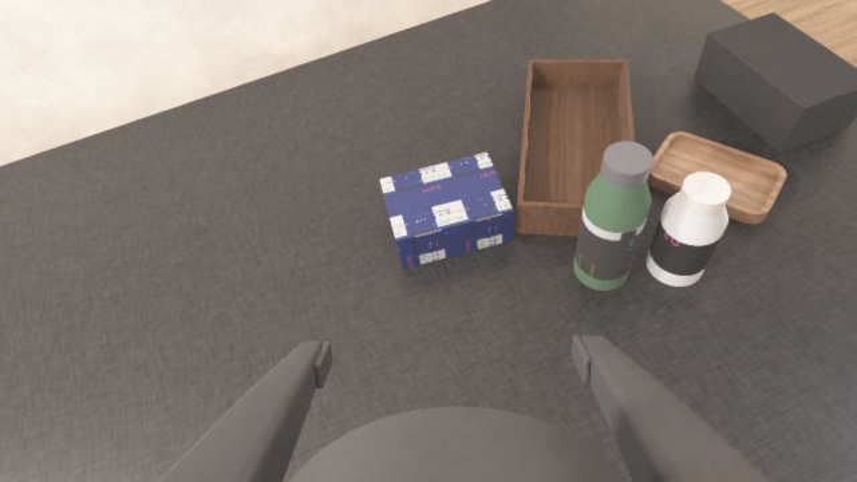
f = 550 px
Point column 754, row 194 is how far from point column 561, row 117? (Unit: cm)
About 19 centimetres.

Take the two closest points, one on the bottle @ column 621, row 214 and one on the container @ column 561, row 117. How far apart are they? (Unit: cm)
About 1 centimetre.

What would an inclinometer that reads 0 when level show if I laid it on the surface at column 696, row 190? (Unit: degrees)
About 1 deg.

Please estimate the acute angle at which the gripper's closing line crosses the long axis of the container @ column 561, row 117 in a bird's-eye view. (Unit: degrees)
About 81 deg.

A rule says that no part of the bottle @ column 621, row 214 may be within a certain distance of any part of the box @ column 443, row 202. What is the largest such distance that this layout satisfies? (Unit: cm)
About 5 centimetres.

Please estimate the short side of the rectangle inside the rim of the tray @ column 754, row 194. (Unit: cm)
About 6 centimetres.

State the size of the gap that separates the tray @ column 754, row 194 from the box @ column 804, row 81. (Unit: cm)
About 3 centimetres.

